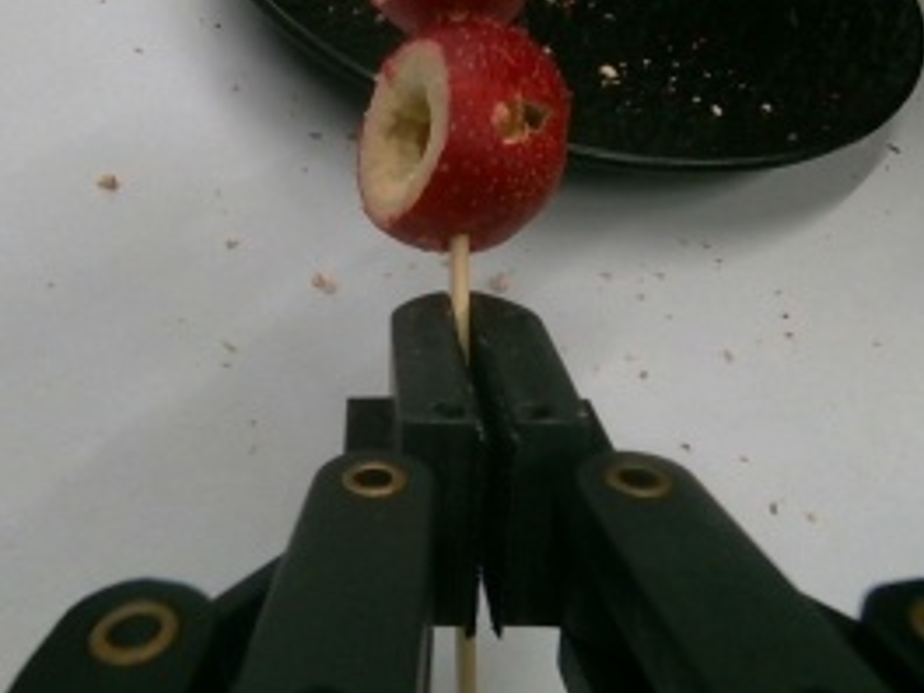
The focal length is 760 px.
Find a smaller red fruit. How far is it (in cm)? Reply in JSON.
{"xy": [463, 145], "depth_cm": 8.1}
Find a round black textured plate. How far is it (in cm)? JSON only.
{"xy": [726, 19], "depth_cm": 22.2}
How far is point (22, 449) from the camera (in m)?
0.132
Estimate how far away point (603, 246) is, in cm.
17.7
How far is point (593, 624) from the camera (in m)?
0.071
